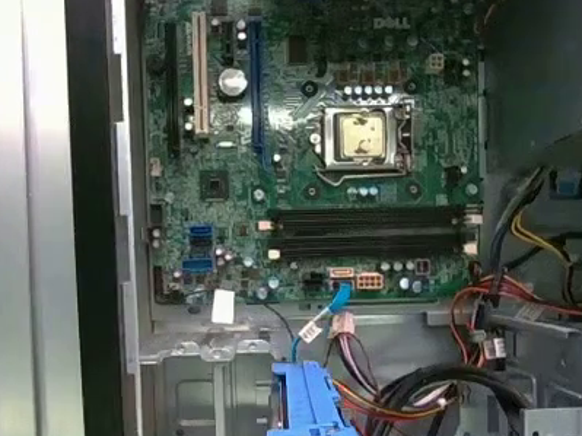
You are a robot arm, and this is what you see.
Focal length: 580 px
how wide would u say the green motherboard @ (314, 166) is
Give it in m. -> 0.242 m
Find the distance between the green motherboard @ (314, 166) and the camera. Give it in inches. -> 16.7 in
